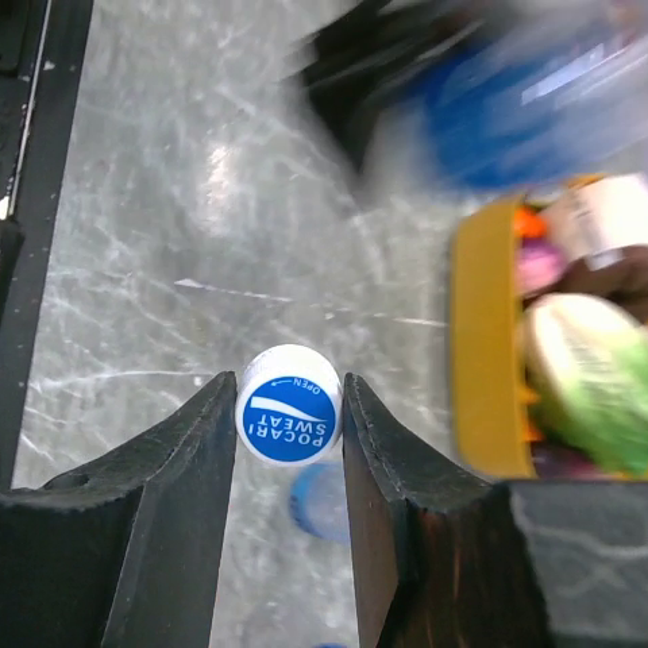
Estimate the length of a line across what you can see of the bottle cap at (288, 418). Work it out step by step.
Physical size: about 3.2 cm
Endpoints: (288, 344), (288, 466)
Size in pixels = 466 - 344 = 122 px
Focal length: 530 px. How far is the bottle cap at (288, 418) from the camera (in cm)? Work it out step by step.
Depth = focal length * physical size / size in pixels = 530 * 3.2 / 122 = 13.9 cm
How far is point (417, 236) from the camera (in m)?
0.576
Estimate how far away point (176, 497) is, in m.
0.084
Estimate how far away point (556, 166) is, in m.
0.214
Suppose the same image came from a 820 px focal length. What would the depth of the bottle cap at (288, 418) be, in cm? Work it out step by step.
Depth = focal length * physical size / size in pixels = 820 * 3.2 / 122 = 21.5 cm
